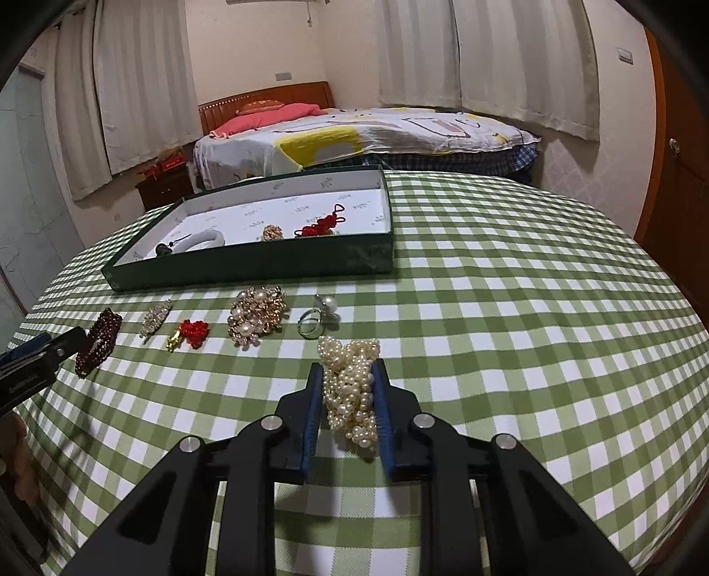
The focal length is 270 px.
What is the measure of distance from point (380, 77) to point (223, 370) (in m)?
2.402

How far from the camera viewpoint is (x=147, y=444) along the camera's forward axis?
0.113 m

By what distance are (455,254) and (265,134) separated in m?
0.771

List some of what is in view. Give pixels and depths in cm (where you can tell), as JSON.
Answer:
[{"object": "pearl ring", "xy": [317, 317]}, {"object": "gold pearl brooch", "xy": [257, 314], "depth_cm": 17.9}, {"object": "silver hairpin", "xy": [155, 321], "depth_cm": 18.8}, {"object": "tray", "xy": [266, 266], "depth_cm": 21.0}]

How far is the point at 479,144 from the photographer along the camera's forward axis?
33.14 inches

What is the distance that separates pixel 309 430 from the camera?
0.244ft

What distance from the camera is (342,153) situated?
1.963ft

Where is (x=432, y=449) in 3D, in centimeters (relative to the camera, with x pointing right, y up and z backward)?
(2.3, -3.9, -6.3)

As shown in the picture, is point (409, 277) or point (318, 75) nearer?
point (409, 277)

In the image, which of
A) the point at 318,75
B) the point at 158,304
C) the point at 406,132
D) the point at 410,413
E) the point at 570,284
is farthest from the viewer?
the point at 318,75

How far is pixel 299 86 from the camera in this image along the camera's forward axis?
2098 millimetres

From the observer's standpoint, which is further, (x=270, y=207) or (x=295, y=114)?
(x=295, y=114)

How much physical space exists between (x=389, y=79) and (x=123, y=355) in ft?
7.666

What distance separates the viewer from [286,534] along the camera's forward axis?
0.081 m

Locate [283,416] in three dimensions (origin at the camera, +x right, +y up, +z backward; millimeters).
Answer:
(-20, -36, -80)

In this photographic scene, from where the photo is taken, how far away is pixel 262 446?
0.064 meters

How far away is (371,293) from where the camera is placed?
7.59 inches

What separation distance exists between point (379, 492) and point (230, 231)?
1.030 ft
